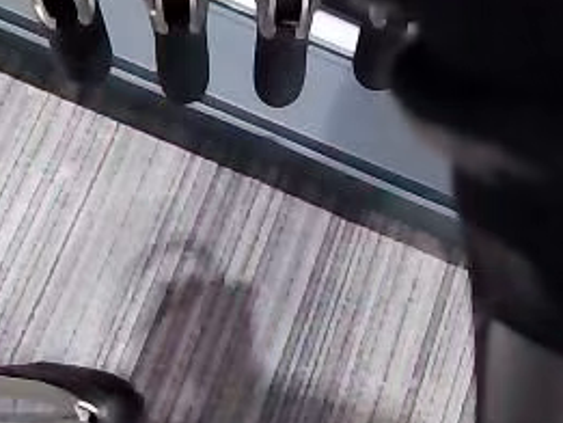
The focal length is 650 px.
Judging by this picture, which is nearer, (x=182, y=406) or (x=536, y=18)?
(x=536, y=18)

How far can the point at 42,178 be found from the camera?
0.57 m

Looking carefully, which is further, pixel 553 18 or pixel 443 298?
pixel 443 298

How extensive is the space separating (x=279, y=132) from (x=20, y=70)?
275mm

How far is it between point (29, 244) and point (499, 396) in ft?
1.74

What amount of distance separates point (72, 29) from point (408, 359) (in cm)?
48.5

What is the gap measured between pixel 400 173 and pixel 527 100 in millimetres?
419

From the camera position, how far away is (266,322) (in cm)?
57.0

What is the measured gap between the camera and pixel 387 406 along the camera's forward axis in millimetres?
565

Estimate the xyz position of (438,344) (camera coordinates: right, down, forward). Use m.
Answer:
(0.141, 0.119, 0.584)

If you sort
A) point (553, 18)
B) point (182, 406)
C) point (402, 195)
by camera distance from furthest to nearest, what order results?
point (182, 406), point (402, 195), point (553, 18)

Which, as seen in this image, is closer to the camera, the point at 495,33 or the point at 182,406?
the point at 495,33

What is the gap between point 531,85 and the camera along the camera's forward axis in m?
0.06

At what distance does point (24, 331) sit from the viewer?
0.54m

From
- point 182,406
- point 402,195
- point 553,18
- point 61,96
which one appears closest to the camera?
point 553,18

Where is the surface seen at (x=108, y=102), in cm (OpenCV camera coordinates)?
(-15.8, -9.9, 59.9)

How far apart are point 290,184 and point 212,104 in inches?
6.07

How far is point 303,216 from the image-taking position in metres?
0.60

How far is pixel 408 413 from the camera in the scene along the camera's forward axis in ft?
1.86

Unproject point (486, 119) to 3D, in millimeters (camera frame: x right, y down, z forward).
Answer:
(20, -9, 66)

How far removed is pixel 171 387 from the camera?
54.7 centimetres

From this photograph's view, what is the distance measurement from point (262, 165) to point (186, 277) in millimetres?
125

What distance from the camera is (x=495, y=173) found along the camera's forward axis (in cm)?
6.9
